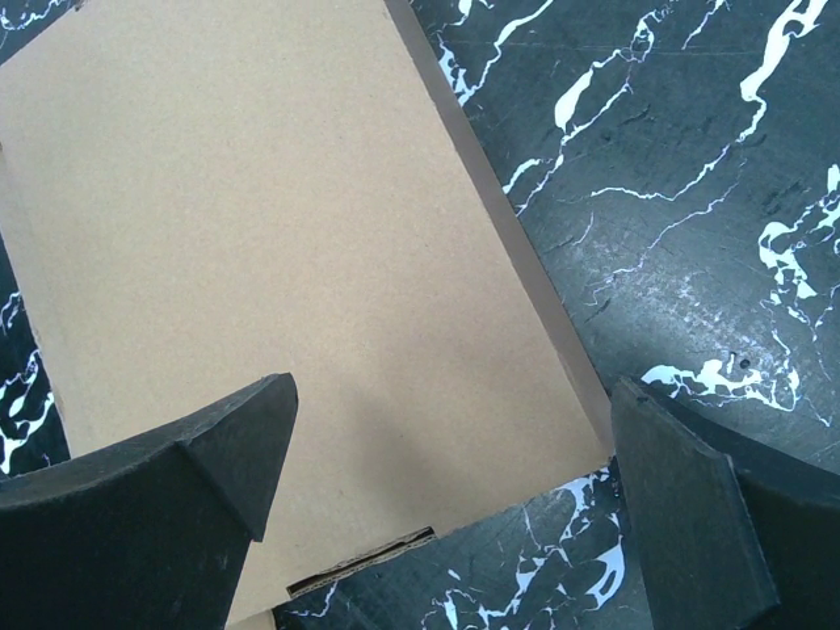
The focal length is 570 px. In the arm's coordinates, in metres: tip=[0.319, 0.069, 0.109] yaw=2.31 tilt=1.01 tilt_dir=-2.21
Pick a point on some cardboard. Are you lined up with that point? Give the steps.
Cardboard: at (259, 223)
Spot straight below the gripper: (482, 387)
Offset right in the picture ≈ -0.083 m
Offset up in the picture ≈ 0.059 m
Picture right, in the arm's axes = (cos(yaw), sin(yaw)) = (cos(2.31), sin(2.31)) = (-0.674, 0.739)
Picture up, in the arm's axes = (-sin(yaw), cos(yaw)) = (-0.739, -0.674)
Move = offset right × picture right + offset up × picture up = -0.083 × (-0.674, 0.739) + 0.059 × (-0.739, -0.674) = (0.012, -0.101) m
Target = tip + move = (0.319, 0.069) + (0.012, -0.101) = (0.331, -0.032) m
Distance to move = √(0.012² + (-0.101)²) = 0.102 m
Lined up (within 0.02 m)? 0.102 ≥ 0.02, so no
